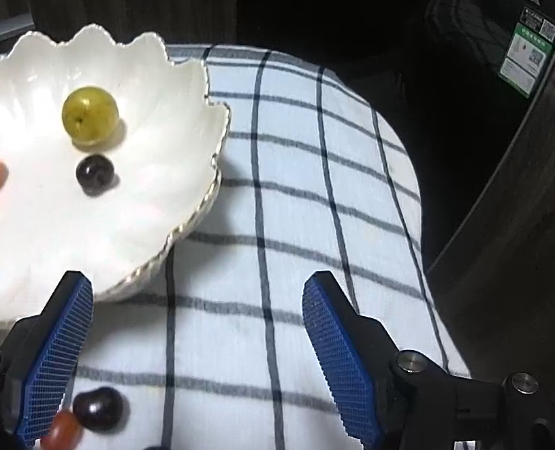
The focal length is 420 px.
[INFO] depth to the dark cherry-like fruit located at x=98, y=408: 18.8 cm
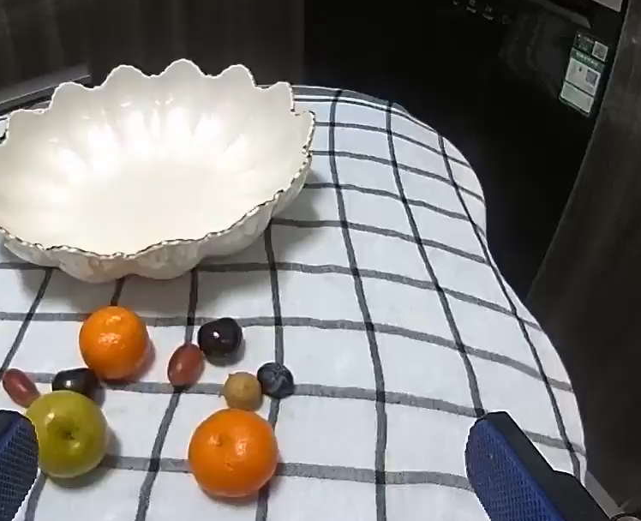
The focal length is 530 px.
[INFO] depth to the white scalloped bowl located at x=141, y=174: 45.6 cm
